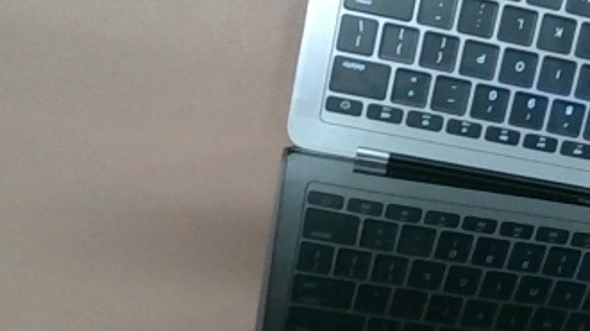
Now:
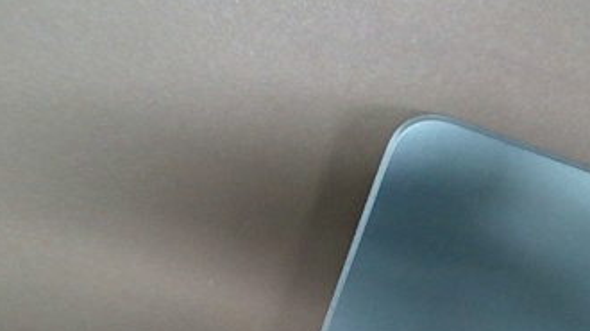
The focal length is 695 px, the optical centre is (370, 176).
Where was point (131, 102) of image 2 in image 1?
out of view
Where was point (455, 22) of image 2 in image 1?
out of view
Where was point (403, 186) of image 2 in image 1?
out of view
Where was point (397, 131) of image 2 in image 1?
out of view
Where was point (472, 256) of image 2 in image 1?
out of view
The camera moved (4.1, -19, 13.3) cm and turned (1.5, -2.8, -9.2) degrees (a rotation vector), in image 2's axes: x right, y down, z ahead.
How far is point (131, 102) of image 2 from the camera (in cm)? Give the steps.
Match in image 1: out of view, so can't triangulate
Estimated depth ≈ 15.5 cm
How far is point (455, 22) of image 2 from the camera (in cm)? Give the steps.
Match in image 1: out of view, so can't triangulate
Estimated depth ≈ 15.4 cm
